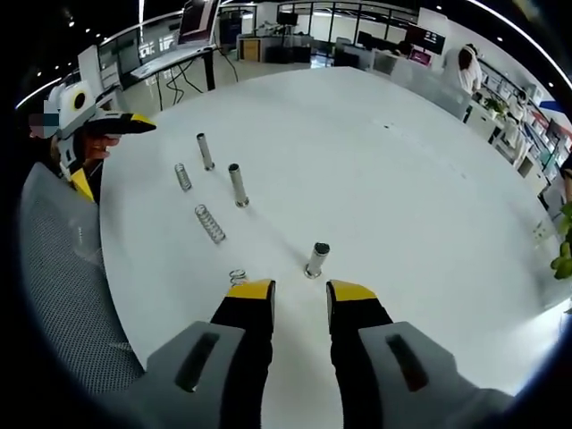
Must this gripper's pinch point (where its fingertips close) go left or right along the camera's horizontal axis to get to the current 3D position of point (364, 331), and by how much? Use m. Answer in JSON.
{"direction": "right", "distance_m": 0.024}

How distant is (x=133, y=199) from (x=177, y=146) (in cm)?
14.8

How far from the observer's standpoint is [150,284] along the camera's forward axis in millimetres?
151

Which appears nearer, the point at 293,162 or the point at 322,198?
the point at 322,198

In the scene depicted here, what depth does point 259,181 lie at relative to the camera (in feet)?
0.859

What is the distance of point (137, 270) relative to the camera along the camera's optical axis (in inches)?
6.19

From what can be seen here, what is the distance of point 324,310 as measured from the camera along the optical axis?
155mm

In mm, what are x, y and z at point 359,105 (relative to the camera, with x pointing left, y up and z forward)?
(-205, 310, 494)

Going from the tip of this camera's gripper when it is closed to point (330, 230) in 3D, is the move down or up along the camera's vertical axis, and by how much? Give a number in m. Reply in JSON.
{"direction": "up", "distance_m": 0.036}

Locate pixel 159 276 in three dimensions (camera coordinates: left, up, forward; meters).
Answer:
(0.145, -0.075, 0.159)

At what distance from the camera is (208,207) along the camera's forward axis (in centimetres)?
22.6

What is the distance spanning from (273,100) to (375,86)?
523 mm

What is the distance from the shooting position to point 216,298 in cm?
15.5

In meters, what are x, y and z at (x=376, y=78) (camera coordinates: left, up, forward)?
(-0.449, 0.691, 0.768)

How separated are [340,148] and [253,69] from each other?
149.33 inches

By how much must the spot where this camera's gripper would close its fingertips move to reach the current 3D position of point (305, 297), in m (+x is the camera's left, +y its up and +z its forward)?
(-0.008, -0.022, 0.038)

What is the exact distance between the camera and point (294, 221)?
22.1 cm

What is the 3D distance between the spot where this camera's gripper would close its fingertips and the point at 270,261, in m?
0.066

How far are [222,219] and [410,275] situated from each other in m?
0.232

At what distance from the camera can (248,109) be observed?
1.402 ft

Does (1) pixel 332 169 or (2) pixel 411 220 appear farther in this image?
(1) pixel 332 169

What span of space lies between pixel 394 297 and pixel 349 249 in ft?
0.244

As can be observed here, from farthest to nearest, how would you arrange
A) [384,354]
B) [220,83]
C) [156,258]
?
1. [220,83]
2. [156,258]
3. [384,354]

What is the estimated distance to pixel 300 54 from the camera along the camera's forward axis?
3.240m

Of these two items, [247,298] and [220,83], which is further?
[220,83]

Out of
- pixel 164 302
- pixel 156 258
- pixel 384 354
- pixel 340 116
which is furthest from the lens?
pixel 340 116

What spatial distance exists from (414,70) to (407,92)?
262mm
